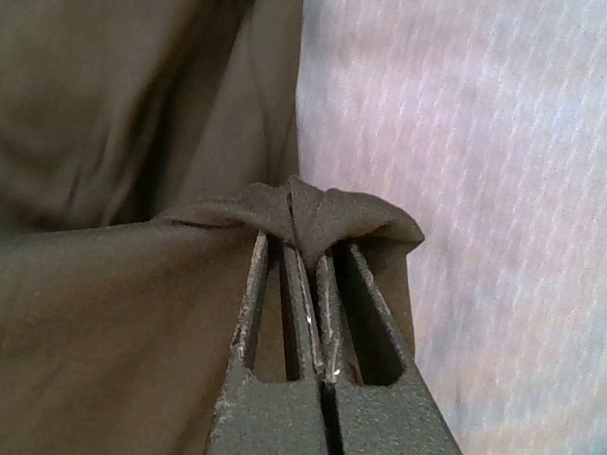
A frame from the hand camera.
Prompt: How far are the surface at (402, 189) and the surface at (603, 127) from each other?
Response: roughly 67 mm

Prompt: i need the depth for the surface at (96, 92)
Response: roughly 150 mm

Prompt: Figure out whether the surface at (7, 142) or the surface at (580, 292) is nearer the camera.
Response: the surface at (7, 142)

